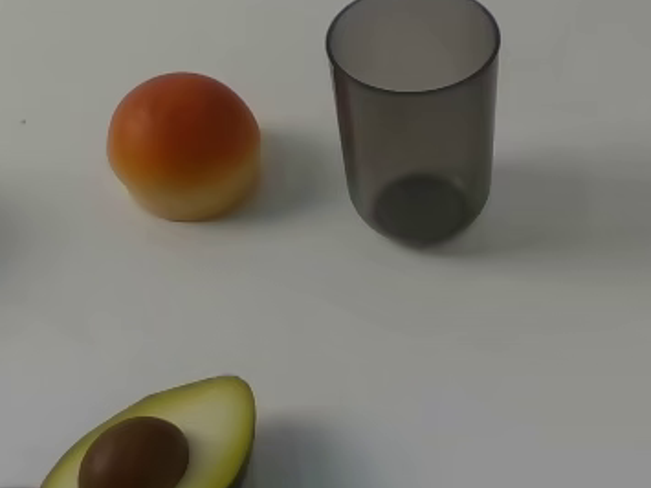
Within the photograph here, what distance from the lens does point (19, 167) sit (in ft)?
1.770

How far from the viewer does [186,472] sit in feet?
1.257

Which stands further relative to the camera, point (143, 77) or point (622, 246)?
point (143, 77)

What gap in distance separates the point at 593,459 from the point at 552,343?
54mm

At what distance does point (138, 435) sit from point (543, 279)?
185 millimetres

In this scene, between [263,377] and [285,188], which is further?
[285,188]

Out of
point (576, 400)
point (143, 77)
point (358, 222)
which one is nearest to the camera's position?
point (576, 400)

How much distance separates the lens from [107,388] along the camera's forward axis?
1.481ft

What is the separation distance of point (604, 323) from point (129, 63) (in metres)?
0.285

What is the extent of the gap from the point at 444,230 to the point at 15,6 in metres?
0.293

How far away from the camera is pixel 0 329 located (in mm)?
476

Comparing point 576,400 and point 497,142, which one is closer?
point 576,400

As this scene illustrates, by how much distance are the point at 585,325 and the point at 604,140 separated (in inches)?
4.43

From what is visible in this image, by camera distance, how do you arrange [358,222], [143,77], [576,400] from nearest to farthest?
[576,400], [358,222], [143,77]

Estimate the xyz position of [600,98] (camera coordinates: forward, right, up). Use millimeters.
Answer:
(541, 137, 73)

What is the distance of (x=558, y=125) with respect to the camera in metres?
0.530

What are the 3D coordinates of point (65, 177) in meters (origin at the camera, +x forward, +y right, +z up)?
(0.532, -0.121, 0.031)

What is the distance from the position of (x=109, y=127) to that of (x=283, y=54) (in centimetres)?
11.9

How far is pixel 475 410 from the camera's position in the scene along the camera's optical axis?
42.9 centimetres

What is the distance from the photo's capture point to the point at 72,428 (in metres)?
0.440

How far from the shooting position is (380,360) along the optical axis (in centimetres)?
44.8

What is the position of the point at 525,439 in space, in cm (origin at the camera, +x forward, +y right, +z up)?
(41.8, 7.6, -7.5)

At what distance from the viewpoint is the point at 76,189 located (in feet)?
1.727
